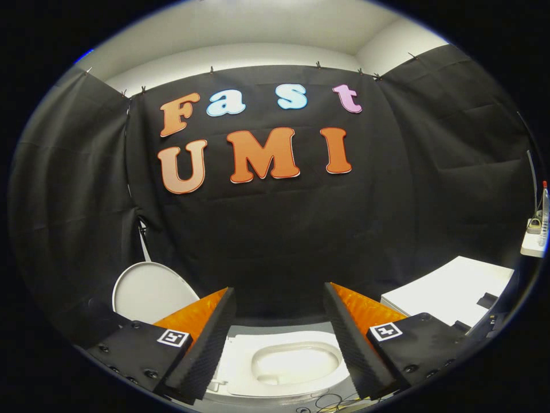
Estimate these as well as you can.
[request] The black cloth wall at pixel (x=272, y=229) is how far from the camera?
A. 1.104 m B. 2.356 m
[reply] A
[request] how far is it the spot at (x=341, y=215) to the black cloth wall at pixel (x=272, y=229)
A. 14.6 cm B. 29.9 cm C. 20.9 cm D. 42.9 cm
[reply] D
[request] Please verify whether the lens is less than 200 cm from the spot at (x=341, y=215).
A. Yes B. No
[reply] A
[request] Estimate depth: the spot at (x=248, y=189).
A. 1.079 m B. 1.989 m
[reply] A
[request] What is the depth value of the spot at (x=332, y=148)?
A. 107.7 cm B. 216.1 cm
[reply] A
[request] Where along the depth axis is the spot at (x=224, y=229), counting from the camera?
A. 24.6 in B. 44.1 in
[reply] B
